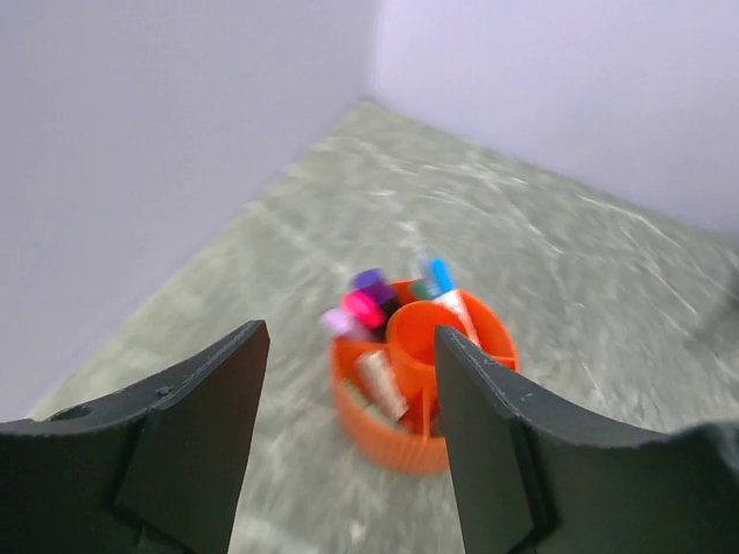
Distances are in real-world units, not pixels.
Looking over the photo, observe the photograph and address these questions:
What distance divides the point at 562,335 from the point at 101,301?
0.478 metres

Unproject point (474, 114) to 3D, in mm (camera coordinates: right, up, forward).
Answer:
(174, 267, 751)

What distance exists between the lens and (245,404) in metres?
0.127

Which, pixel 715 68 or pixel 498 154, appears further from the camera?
pixel 498 154

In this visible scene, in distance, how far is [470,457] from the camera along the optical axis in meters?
0.102

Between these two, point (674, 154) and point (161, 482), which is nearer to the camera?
point (161, 482)

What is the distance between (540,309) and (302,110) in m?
0.404

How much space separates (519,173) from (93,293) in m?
0.595

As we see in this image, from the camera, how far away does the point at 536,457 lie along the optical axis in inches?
2.48

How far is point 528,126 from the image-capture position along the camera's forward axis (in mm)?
727

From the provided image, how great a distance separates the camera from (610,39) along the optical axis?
23.83 inches

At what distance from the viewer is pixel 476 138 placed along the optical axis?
2.545 feet

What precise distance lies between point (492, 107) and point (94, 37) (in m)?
0.580

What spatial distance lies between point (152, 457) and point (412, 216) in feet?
1.819

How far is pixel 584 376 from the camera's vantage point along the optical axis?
0.483 meters

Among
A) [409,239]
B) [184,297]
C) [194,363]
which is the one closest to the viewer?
[194,363]

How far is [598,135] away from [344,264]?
0.455m

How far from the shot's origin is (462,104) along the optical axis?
2.462 ft

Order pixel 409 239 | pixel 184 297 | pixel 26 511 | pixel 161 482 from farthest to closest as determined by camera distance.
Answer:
pixel 409 239
pixel 184 297
pixel 161 482
pixel 26 511

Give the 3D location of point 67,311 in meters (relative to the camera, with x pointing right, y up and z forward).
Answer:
(-0.260, -0.030, 0.388)

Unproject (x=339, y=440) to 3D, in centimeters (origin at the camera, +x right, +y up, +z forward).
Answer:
(-2.6, -14.4, 40.2)

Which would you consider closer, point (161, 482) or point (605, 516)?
point (605, 516)

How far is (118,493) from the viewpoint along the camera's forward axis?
0.207 ft
